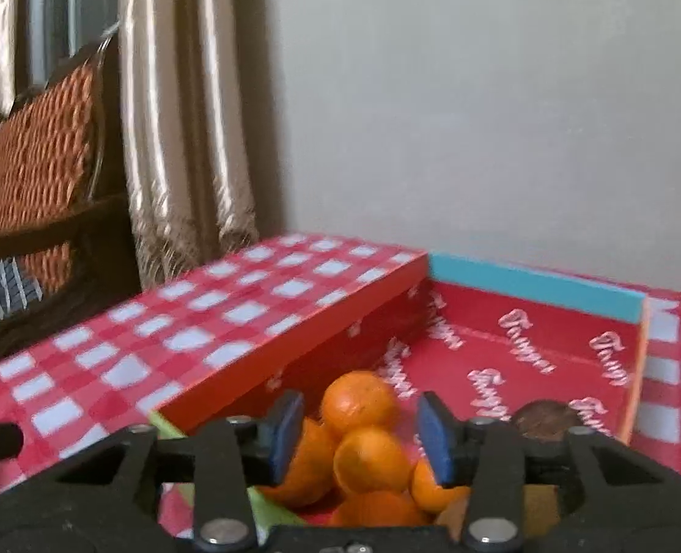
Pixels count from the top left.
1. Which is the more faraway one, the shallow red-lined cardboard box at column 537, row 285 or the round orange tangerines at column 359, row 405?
shallow red-lined cardboard box
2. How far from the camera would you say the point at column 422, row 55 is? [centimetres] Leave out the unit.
50.2
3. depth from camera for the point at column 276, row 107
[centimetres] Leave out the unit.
65.6
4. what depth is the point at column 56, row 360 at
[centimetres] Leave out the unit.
33.0
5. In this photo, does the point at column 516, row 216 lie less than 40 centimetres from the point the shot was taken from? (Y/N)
N
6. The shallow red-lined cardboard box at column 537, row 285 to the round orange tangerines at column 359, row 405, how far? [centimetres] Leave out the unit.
15.8
